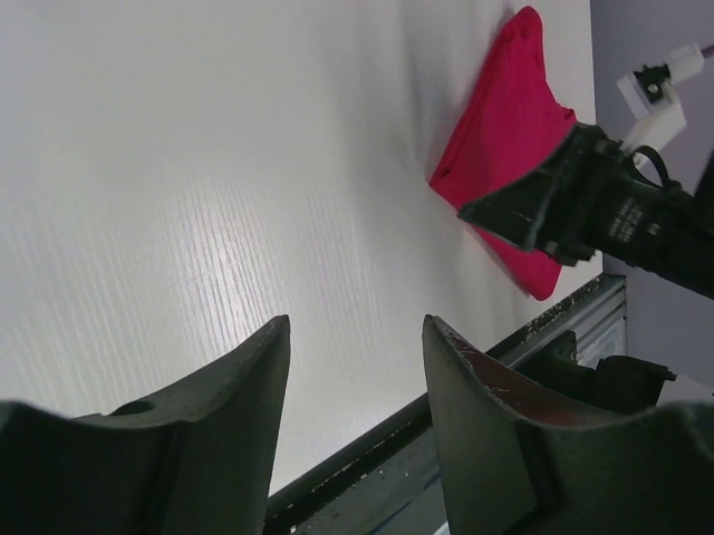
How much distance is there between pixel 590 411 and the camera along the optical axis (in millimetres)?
65

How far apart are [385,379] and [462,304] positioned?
0.125 m

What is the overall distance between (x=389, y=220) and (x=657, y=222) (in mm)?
199

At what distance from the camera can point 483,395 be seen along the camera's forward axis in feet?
0.261

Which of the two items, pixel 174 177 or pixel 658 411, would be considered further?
pixel 174 177

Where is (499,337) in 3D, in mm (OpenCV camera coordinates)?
(167, 82, 516)

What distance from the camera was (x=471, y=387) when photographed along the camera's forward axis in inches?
3.40

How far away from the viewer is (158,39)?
257 millimetres

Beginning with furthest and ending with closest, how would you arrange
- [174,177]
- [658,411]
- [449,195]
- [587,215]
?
1. [449,195]
2. [587,215]
3. [174,177]
4. [658,411]

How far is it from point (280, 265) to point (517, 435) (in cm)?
27.2

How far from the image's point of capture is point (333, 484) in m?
0.371

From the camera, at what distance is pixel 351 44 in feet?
1.132

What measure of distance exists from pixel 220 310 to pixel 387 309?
0.513ft

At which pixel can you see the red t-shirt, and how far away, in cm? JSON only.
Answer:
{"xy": [502, 123], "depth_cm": 47.7}

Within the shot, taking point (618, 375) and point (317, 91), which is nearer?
point (317, 91)

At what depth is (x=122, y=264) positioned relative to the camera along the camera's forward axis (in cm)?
25.3

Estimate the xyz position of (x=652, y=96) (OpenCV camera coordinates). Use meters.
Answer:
(0.207, -0.121, 0.304)

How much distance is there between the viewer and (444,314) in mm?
446
